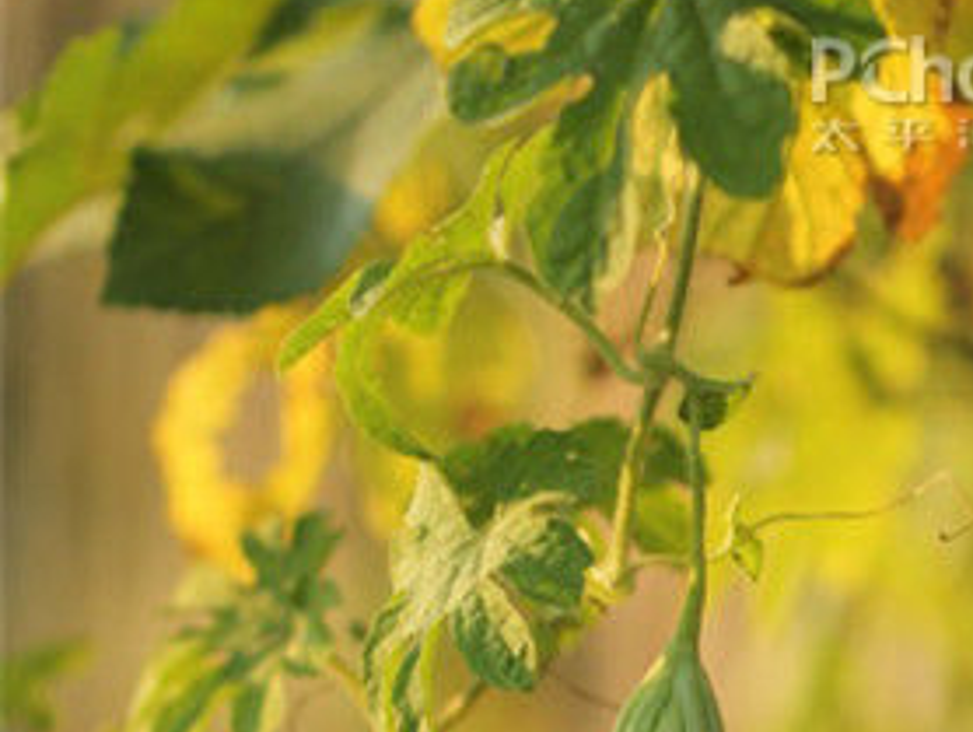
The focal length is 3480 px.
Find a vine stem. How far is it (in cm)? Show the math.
Location: (656, 383)
Endpoints: (610, 583), (701, 180)
Size in pixels = √((701 − 610)² + (583 − 180)²) = 413 px
Actual size ≈ 8.7 cm
Depth = focal length × actual size / size in pixels = 3480 × 8.7 / 413 = 73.3 cm
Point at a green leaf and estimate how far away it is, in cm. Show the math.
Location: (404, 306)
Endpoints: (344, 404), (505, 152)
Size in pixels = √((505 − 344)² + (404 − 152)²) = 299 px
Actual size ≈ 6.3 cm
Depth = focal length × actual size / size in pixels = 3480 × 6.3 / 299 = 73.3 cm
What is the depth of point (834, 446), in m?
1.104
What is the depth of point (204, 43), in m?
0.978
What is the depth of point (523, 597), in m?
0.707
